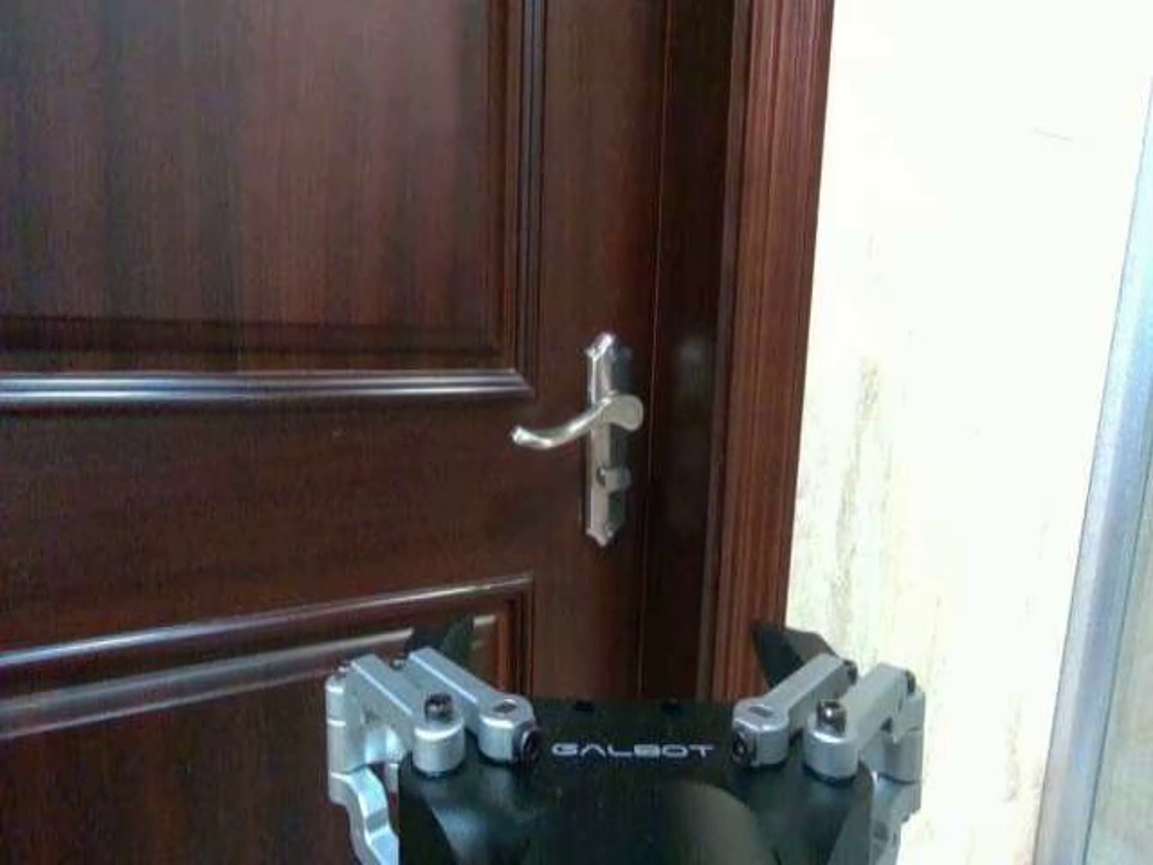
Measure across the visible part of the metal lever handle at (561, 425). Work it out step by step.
Real size ≈ 12.0 cm
Edges: (511, 437), (641, 408)
Apparent size = √((641 − 511)² + (437 − 408)²) = 133 px
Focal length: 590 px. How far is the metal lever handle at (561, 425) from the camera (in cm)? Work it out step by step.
Depth = focal length × real size / apparent size = 590 × 12.0 / 133 = 53.2 cm
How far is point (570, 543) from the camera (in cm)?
57.6
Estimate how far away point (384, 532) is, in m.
0.503
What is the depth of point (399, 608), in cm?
51.8
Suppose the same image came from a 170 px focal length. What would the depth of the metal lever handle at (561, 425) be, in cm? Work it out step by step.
Depth = focal length × real size / apparent size = 170 × 12.0 / 133 = 15.3 cm
